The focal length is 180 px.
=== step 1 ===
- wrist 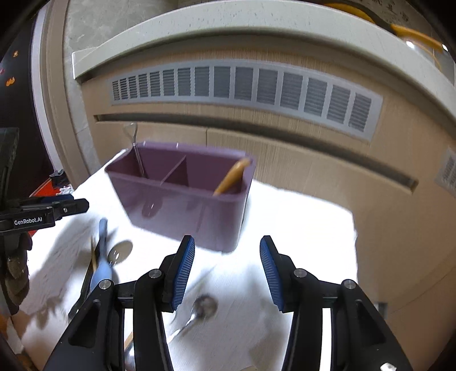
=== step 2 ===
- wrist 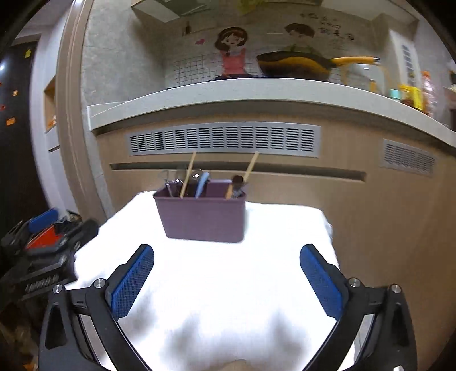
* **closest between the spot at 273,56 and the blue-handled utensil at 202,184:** the blue-handled utensil at 202,184
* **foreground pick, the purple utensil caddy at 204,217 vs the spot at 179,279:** the spot at 179,279
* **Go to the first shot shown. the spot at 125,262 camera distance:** 205 millimetres
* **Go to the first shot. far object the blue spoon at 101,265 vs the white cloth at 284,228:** the white cloth
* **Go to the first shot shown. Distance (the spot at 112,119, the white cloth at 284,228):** 535 millimetres
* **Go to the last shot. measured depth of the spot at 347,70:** 611 millimetres
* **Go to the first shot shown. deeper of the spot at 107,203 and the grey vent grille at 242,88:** the spot at 107,203
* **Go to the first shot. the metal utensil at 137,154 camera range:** 242 millimetres
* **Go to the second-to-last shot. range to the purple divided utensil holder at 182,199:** 177 millimetres
